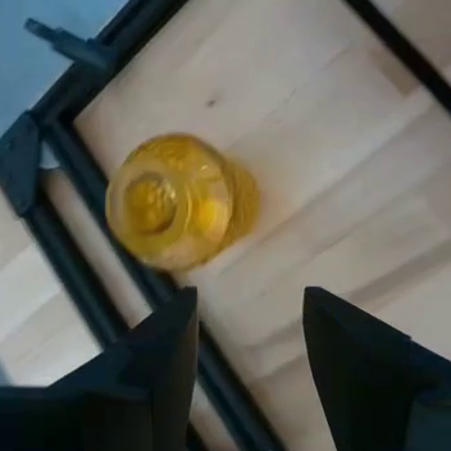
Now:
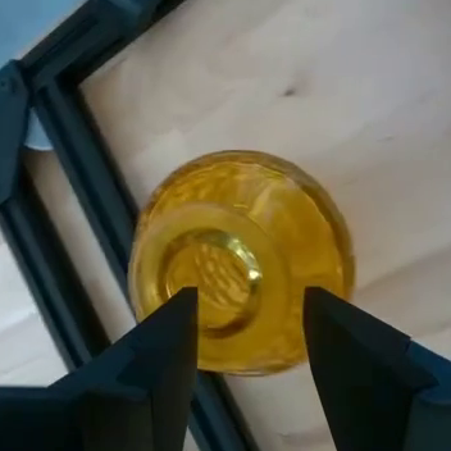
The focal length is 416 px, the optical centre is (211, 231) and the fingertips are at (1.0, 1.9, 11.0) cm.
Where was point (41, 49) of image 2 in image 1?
[44, 101]
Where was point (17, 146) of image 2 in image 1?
[34, 168]
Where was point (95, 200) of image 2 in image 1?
[92, 198]
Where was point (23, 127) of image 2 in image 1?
[37, 154]
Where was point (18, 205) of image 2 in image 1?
[38, 211]
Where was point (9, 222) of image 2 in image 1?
[34, 224]
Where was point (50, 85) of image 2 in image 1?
[54, 123]
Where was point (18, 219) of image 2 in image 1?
[40, 221]
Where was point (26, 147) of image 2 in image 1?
[40, 168]
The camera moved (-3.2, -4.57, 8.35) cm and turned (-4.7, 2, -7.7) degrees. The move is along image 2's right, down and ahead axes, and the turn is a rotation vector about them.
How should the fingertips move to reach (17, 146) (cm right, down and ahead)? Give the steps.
Match in image 1: (34, 168)
Lens distortion: small
With the camera's turn undone = (34, 168) rotated by (4.7, -2, 7.7) degrees = (26, 106)
Shift in y = 106 - 146 = -40 px
Pixels from centre = 106 - 231 = -125 px
Depth = (focal length · move down - pixels from centre · move ahead) / shift = (416 · (-4.57) - (-125) · 8.35) / (-40) = (-1901.12 - (-1043.75)) / (-40) = -857.37 / (-40) = 21.4 cm
Right of the camera = (x - centre x) · depth / focal length = (17 - 211) · 21.4 / 416 = -10.0 cm
Down from the camera = (y - centre y) · depth / focal length = (146 - 231) · 21.4 / 416 = -4.4 cm
From the fingertips = (right, down, depth) - fingertips = (-10.0, -4.4, 21.4) - (1.0, 1.9, 11.0) = (-11.0, -6.3, 10.4) cm
Between the fingers? no
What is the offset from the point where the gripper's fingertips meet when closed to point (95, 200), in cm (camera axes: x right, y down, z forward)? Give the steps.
Match in image 1: (92, 198)
Lens distortion: small
With the camera's turn undone = (92, 198) rotated by (4.7, -2, 7.7) degrees = (83, 146)
Shift in y = 146 - 200 = -54 px
Pixels from centre = 146 - 231 = -85 px
Depth = (focal length · move down - pixels from centre · move ahead) / shift = (416 · (-4.57) - (-85) · 8.35) / (-54) = (-1901.12 - (-709.75)) / (-54) = -1191.37 / (-54) = 22.1 cm
Right of the camera = (x - centre x) · depth / focal length = (95 - 211) · 22.1 / 416 = -6.2 cm
Down from the camera = (y - centre y) · depth / focal length = (200 - 231) · 22.1 / 416 = -1.6 cm
From the fingertips = (right, down, depth) - fingertips = (-6.2, -1.6, 22.1) - (1.0, 1.9, 11.0) = (-7.2, -3.5, 11.1) cm
Between the fingers? no
